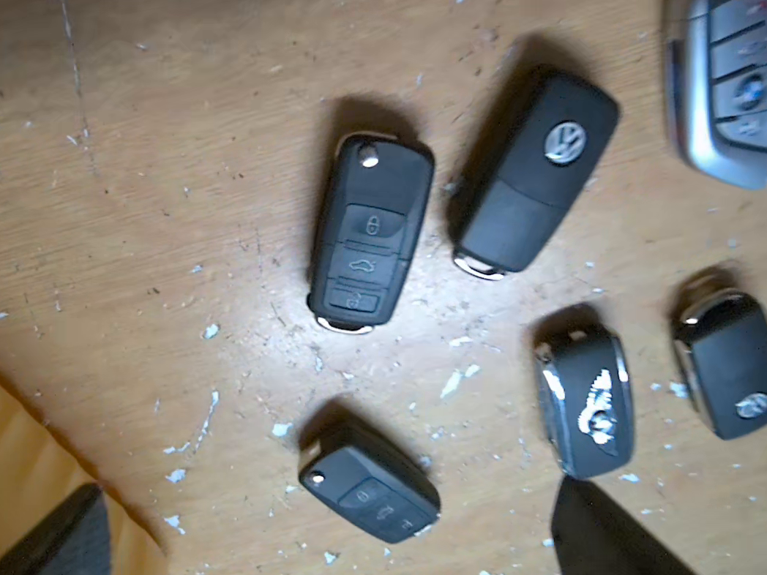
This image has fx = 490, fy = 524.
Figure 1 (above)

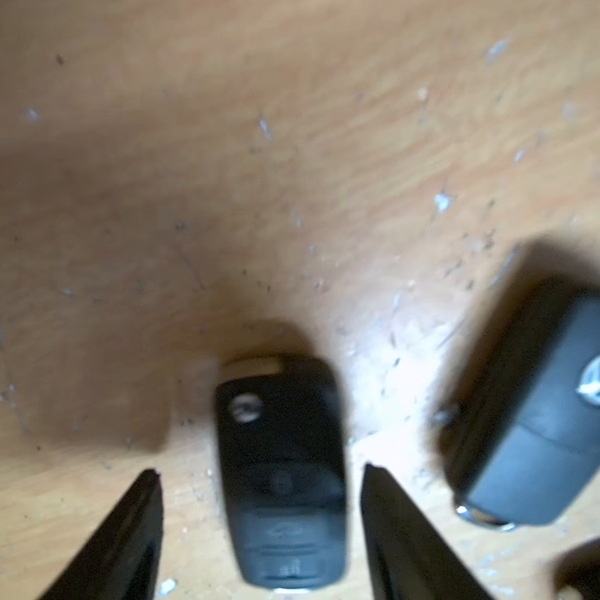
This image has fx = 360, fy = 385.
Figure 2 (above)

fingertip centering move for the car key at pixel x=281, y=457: 0.6 cm to the right, 1.6 cm up
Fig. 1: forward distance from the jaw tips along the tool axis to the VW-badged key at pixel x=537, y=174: 8.6 cm
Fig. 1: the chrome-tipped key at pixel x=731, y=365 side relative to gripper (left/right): right
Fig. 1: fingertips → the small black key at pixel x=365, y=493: 12.2 cm
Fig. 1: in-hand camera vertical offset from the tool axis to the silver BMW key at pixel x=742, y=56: 6.3 cm up
